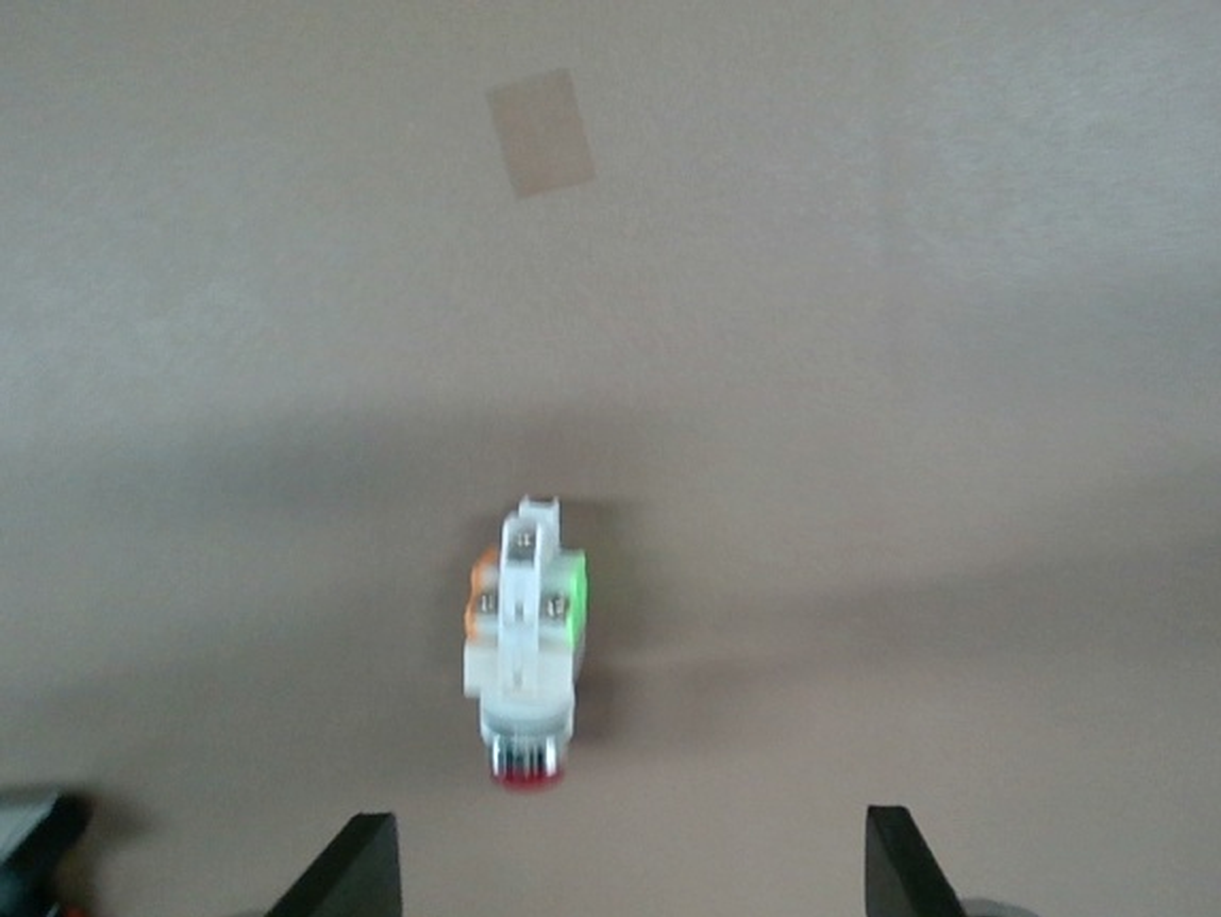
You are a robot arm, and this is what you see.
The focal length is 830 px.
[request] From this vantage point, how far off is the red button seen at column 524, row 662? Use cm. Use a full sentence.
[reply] The red button seen at column 524, row 662 is at a depth of 22.3 cm.
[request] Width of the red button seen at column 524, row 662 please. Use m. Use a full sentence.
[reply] The estimated width of the red button seen at column 524, row 662 is 0.032 m.
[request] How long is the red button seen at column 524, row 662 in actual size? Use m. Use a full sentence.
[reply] The longest side of the red button seen at column 524, row 662 is approximately 0.080 m.
